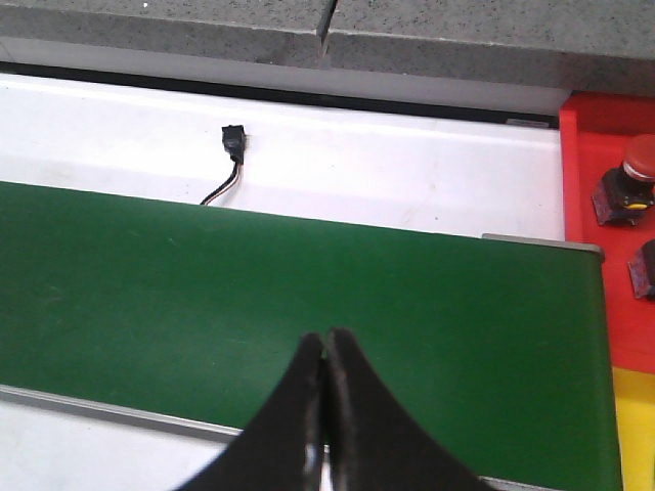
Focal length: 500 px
With the spot at pixel (516, 316) set to zero depth, the spot at pixel (136, 161) sits at 177 millimetres.
Seen from the camera, the spot at pixel (164, 30) lies at a depth of 459 millimetres.
Seen from the camera, the spot at pixel (275, 262) lies at a depth of 345 millimetres.
The vector from the spot at pixel (516, 316) to the spot at pixel (136, 161) has a length of 370 millimetres.
In the real scene, the spot at pixel (85, 167) and the spot at pixel (164, 30) are separated by 151 millimetres, point to point.
From the viewpoint of this photo, the spot at pixel (202, 42) is 461 millimetres away.
The estimated depth of the spot at pixel (444, 162) from the camera is 465 millimetres.
The camera is separated from the spot at pixel (85, 167) by 492 millimetres.
